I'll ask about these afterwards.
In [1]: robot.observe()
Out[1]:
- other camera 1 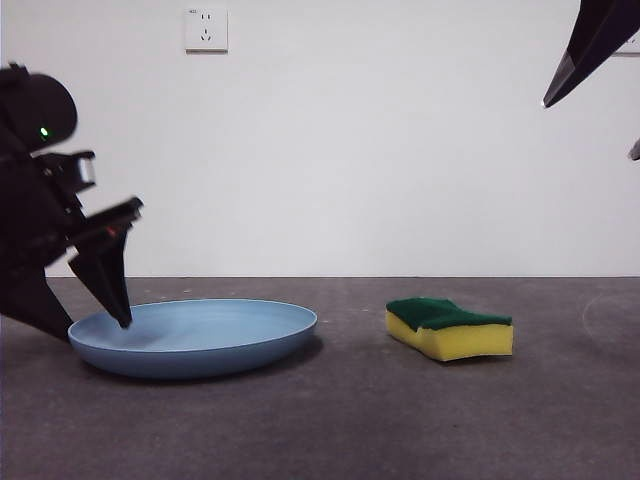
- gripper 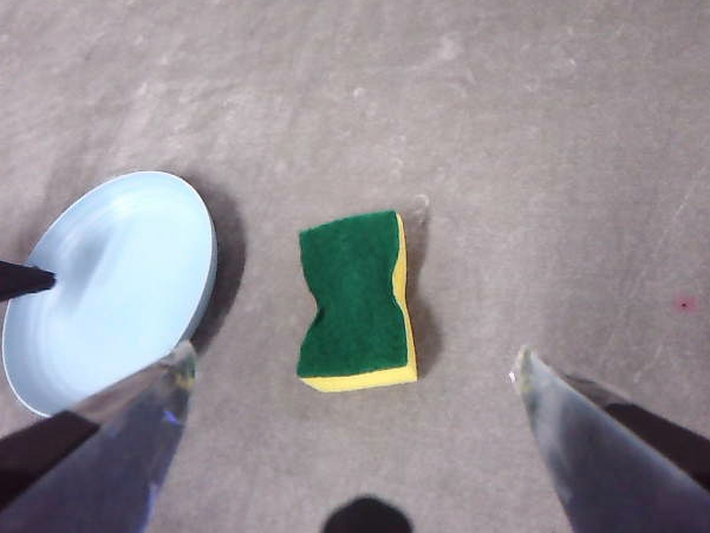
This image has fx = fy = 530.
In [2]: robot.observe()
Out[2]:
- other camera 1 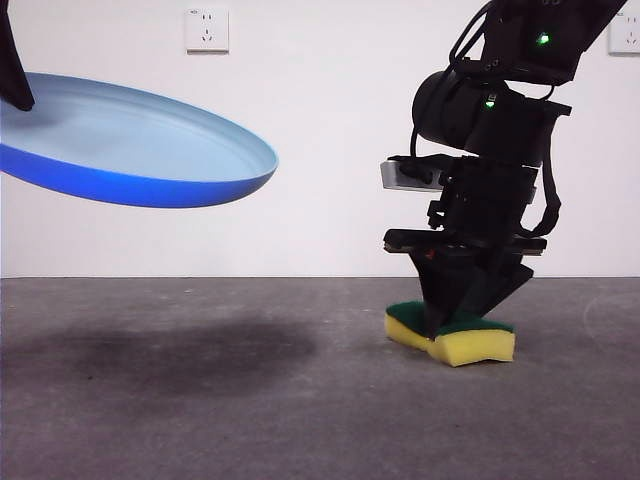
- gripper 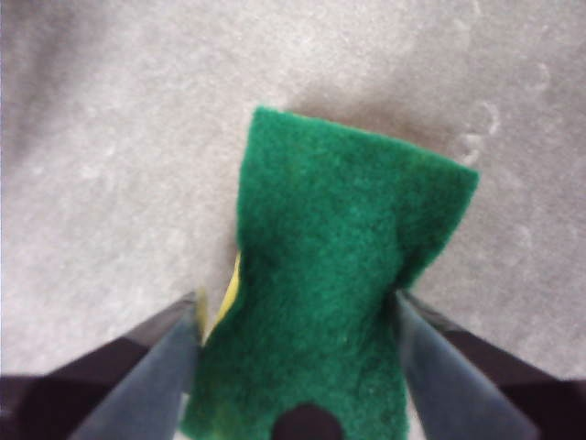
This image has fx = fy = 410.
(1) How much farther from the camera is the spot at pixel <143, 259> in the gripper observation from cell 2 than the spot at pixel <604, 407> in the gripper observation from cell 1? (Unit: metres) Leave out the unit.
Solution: 0.053
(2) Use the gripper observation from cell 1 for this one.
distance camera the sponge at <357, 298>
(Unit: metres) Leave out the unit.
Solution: 0.309
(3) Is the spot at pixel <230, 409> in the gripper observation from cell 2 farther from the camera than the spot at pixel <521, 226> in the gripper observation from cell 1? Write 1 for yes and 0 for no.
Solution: 0
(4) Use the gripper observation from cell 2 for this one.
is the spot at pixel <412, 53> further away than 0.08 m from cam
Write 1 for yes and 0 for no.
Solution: 1
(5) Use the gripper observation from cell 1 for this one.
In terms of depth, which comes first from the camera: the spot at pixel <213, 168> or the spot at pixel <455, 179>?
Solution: spot at pixel <455, 179>
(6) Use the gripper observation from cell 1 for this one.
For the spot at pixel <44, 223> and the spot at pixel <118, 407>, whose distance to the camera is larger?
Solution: spot at pixel <44, 223>
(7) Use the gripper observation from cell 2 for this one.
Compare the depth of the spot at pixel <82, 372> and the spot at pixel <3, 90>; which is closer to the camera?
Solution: spot at pixel <82, 372>
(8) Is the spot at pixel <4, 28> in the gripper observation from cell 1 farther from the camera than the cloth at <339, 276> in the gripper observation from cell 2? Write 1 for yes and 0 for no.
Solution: 1
